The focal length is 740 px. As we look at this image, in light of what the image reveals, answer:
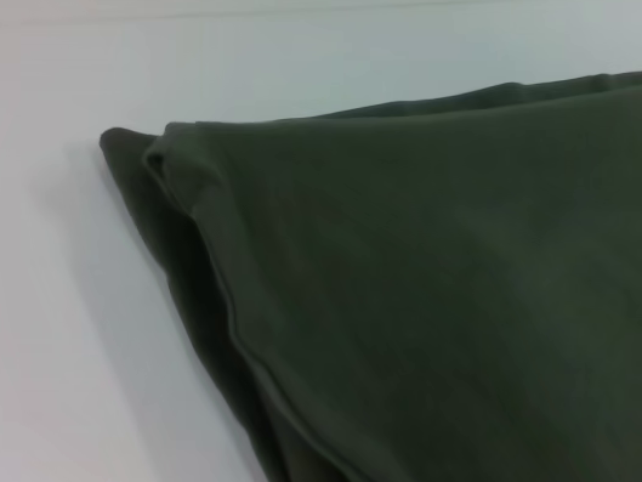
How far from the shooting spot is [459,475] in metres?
0.23

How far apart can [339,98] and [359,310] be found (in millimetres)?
120

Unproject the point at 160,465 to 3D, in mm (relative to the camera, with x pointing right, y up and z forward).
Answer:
(-44, -62, 206)

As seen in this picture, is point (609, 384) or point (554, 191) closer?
point (609, 384)

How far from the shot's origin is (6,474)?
19.5 cm

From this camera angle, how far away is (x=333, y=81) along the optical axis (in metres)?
0.35

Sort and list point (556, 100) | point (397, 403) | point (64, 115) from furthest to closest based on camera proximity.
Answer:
1. point (556, 100)
2. point (64, 115)
3. point (397, 403)

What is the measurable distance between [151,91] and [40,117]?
4.7cm

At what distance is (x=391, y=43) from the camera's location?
0.38m

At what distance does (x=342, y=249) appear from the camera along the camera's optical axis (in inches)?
10.87

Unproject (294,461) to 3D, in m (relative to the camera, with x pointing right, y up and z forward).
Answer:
(-0.008, -0.065, 0.217)

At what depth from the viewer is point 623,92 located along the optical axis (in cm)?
39.4

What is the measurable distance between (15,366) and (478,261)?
6.64 inches

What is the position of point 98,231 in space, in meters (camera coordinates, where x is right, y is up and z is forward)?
(-0.076, 0.003, 0.254)

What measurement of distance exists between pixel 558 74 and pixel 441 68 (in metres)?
0.07

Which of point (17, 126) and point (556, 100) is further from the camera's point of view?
point (556, 100)

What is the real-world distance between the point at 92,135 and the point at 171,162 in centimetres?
3.5

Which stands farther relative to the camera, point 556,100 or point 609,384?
point 556,100

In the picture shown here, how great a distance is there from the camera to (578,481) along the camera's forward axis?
23.8cm

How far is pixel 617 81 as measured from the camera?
414 mm

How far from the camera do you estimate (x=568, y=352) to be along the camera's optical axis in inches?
10.67

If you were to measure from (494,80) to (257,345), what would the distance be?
0.22 metres

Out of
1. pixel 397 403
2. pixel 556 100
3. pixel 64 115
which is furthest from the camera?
pixel 556 100
